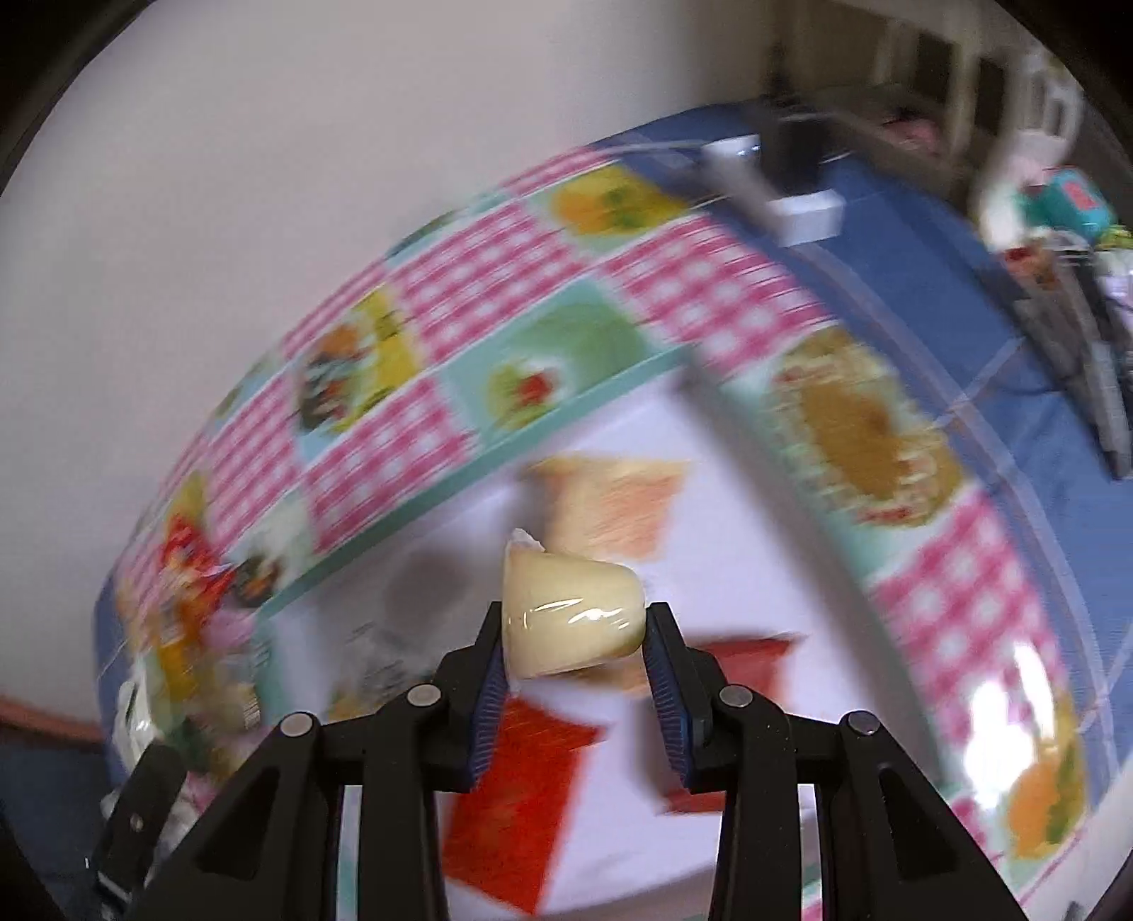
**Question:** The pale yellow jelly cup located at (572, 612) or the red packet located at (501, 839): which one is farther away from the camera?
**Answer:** red packet

